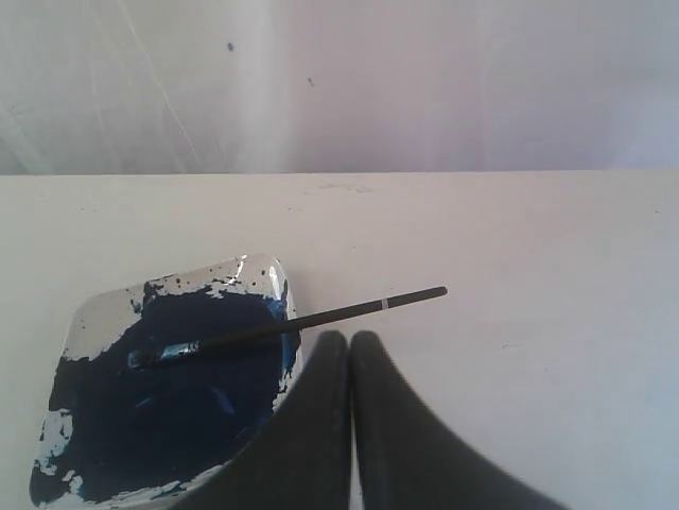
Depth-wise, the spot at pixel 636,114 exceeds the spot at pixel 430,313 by 11.8 cm.
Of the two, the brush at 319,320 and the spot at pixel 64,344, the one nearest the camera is the brush at 319,320.
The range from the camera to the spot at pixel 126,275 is 63.6 cm.
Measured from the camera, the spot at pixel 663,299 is 47.1 cm away.
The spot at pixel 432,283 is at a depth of 53.5 cm.
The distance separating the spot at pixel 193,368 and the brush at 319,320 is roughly 13.4 cm.
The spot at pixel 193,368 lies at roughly 51.1 cm from the camera.
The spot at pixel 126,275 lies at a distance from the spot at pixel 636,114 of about 63.9 cm.
